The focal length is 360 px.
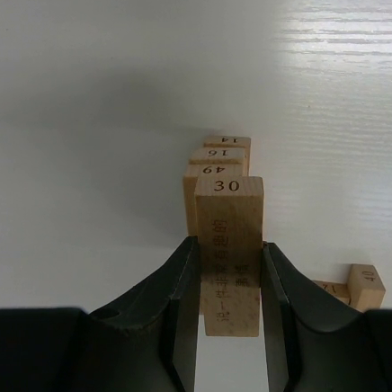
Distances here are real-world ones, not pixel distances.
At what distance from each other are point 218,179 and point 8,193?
160mm

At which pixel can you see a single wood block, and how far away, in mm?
[229,248], 128 mm

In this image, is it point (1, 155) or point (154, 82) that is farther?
point (1, 155)

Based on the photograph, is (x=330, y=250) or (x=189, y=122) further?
(x=330, y=250)

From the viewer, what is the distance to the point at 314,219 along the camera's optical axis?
0.677ft

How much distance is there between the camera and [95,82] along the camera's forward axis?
0.190 metres

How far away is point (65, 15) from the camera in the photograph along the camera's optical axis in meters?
0.177

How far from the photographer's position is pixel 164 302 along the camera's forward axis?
82 mm

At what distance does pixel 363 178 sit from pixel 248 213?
0.106 m

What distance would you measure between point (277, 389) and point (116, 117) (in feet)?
0.516

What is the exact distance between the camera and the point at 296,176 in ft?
0.644

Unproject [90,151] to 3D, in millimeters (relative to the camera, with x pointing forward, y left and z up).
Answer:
(208, 59, 25)

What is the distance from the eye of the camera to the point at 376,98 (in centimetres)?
17.2

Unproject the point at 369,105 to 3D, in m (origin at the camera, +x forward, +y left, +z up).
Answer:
(0.173, -0.089, 0.047)

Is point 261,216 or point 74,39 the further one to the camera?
point 74,39

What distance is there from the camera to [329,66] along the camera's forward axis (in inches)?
6.65

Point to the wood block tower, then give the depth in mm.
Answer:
(218,168), 150 mm

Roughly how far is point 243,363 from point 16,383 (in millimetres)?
267

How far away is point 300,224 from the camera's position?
0.209m
